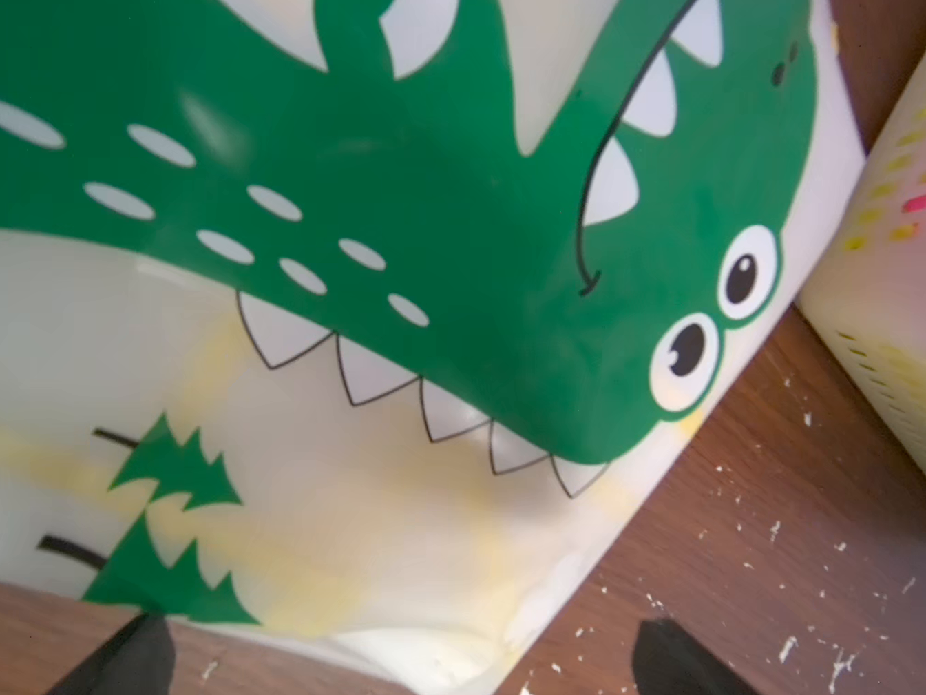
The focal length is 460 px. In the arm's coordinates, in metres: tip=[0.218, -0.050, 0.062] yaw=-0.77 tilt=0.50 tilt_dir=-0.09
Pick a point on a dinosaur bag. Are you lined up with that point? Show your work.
Dinosaur bag: at (277, 250)
Where the gripper would land: (383, 588)
Error right in the picture: about -0.022 m
Error up in the picture: about 0.070 m
Picture right, in the arm's axes = (cos(yaw), sin(yaw)) = (cos(-0.77), sin(-0.77)) = (0.718, -0.696)
Picture up, in the arm's axes = (-sin(yaw), cos(yaw)) = (0.696, 0.718)
Move = error right * picture right + error up * picture up = -0.022 * (0.718, -0.696) + 0.070 * (0.696, 0.718) = (0.033, 0.066) m
Goal = tip + move = (0.218, -0.050) + (0.033, 0.066) = (0.251, 0.016) m
Distance to move = sqrt(0.033^2 + 0.066^2) = 0.074 m
Lined up (within 0.02 m)? 0.074 >= 0.02, so no
